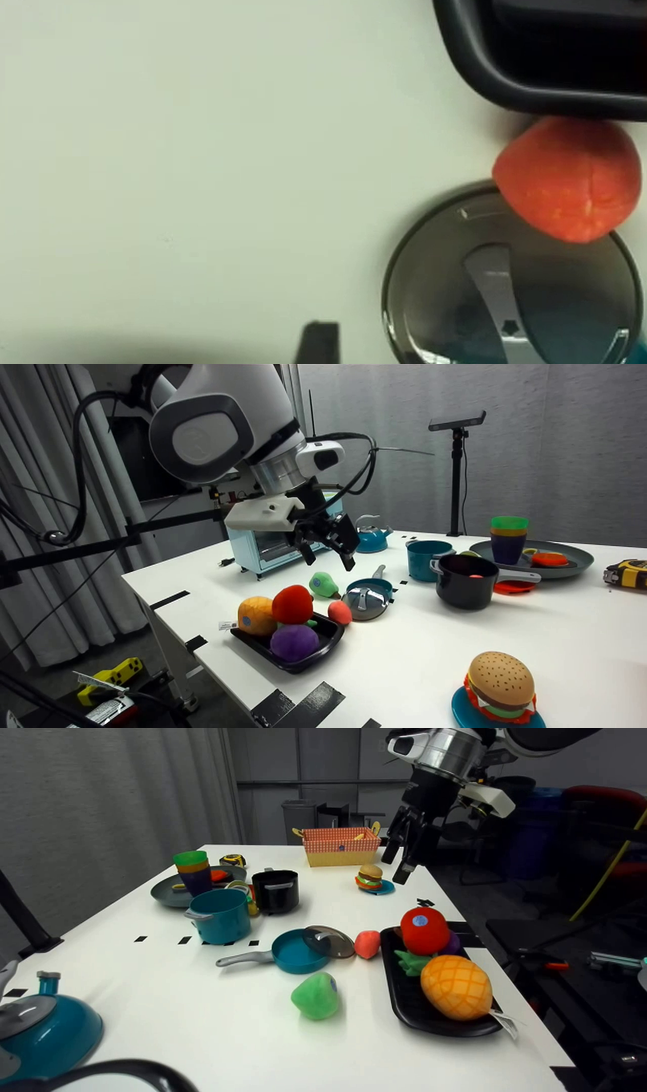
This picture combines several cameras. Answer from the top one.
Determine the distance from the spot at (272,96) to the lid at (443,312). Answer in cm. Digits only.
11.4
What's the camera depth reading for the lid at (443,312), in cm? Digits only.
31.9
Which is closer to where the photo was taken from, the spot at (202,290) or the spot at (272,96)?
spot at (272,96)
